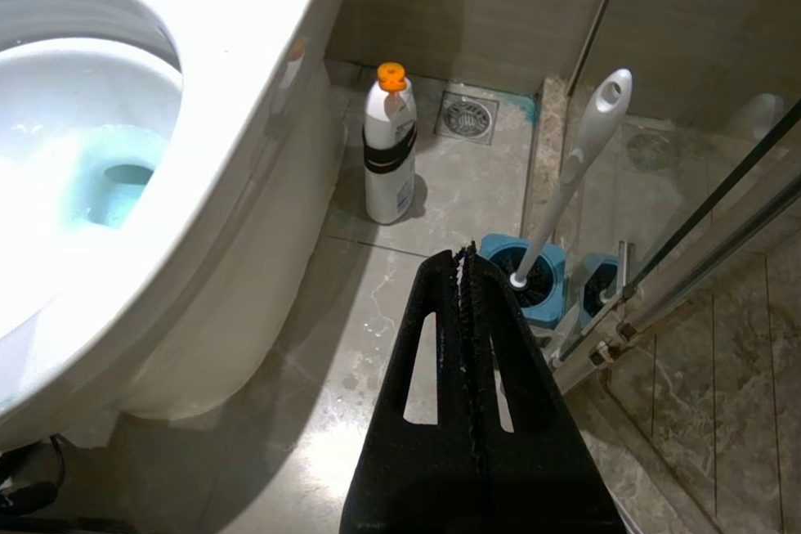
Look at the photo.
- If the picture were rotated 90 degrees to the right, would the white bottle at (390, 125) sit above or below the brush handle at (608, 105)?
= above
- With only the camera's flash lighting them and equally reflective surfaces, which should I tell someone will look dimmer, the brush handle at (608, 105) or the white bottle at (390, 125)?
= the white bottle
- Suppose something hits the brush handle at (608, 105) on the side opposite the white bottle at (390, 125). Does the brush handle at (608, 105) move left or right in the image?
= left
